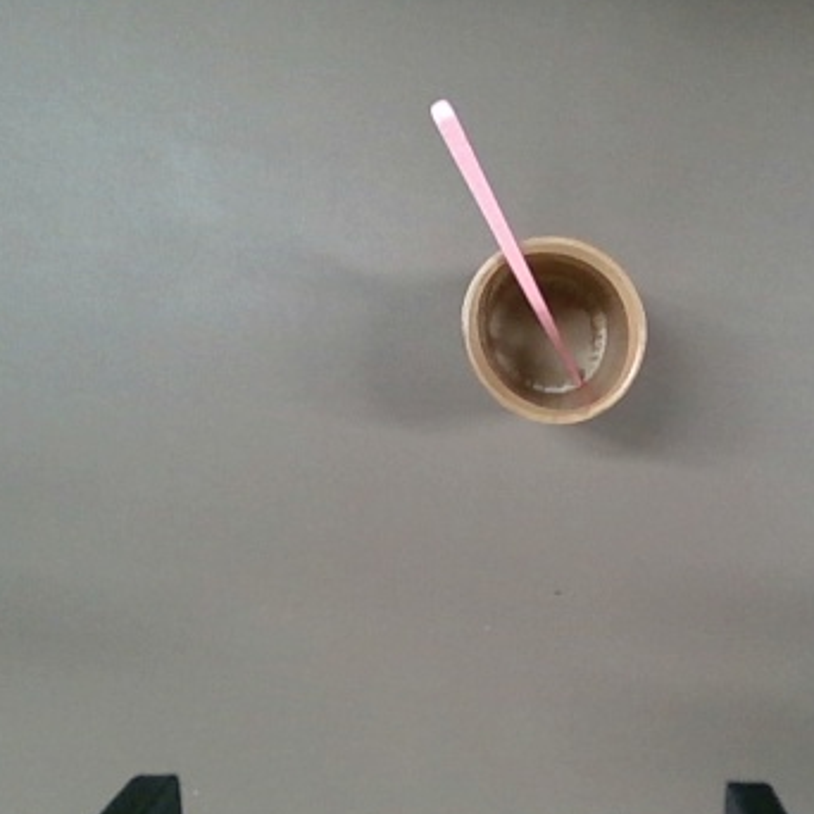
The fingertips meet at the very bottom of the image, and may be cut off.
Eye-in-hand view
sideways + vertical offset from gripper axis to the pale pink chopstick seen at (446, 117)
1.4 centimetres left; 16.1 centimetres up

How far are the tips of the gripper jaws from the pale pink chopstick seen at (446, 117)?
approx. 23.5 centimetres

